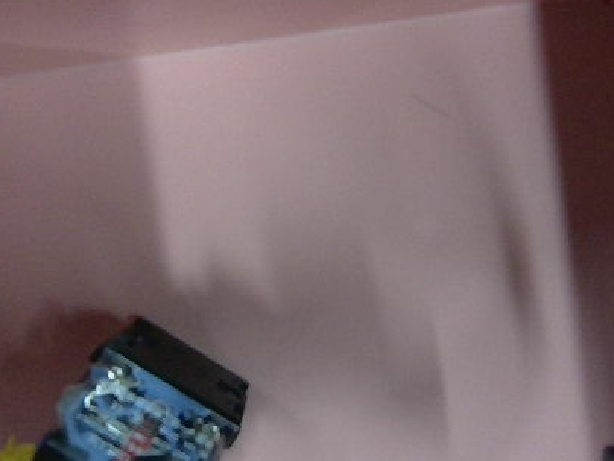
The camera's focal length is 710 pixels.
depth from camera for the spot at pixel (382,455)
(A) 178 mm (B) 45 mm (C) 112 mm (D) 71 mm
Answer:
(A)
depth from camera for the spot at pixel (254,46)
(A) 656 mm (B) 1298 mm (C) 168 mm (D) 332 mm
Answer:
(C)
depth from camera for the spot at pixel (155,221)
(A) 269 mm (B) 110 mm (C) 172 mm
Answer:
(C)
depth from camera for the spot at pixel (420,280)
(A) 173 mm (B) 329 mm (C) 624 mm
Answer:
(A)
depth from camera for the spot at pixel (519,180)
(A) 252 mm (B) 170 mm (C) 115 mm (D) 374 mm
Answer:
(B)
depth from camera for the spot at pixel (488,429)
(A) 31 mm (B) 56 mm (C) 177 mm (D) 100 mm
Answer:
(C)
